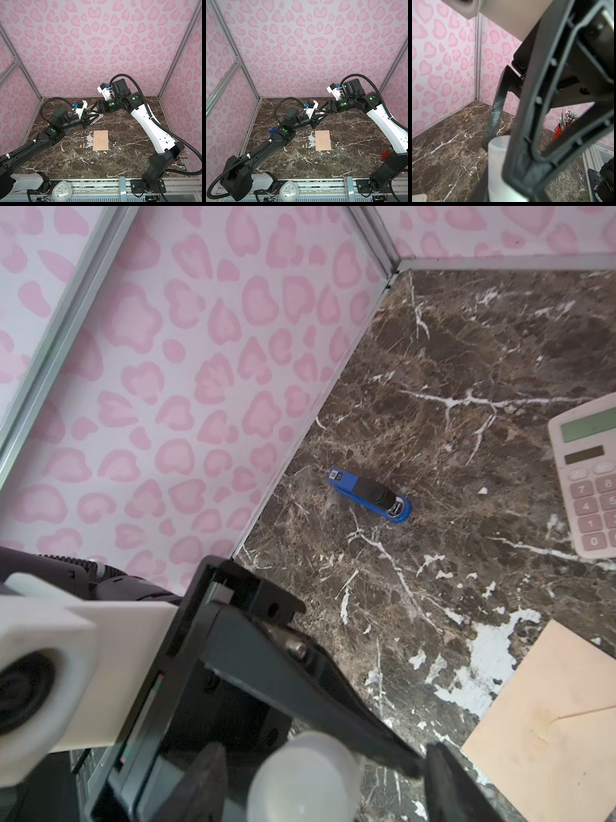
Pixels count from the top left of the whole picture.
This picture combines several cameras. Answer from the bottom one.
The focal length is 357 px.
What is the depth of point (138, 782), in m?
0.121
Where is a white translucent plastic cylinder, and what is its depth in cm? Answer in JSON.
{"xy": [299, 780], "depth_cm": 9.1}
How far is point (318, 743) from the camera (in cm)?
9.8
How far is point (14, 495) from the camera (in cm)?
55.4
